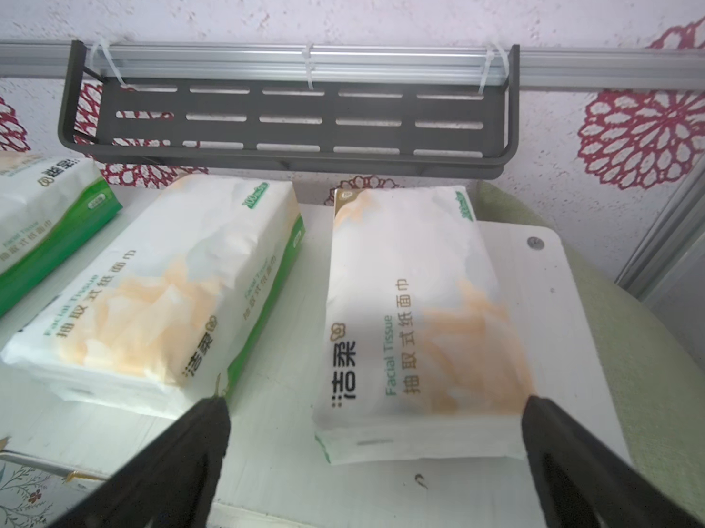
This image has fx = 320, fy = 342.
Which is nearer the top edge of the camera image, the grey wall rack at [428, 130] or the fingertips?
the grey wall rack at [428, 130]
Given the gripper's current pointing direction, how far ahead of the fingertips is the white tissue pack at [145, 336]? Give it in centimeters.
4.1 cm
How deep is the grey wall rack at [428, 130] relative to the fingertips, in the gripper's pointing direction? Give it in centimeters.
30.6 cm
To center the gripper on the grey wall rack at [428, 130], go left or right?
right
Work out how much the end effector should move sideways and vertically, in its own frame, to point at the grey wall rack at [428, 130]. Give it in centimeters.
right: 5.6 cm; up: 2.8 cm
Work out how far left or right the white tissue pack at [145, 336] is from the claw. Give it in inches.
left: 3.9 in
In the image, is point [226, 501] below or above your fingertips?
below
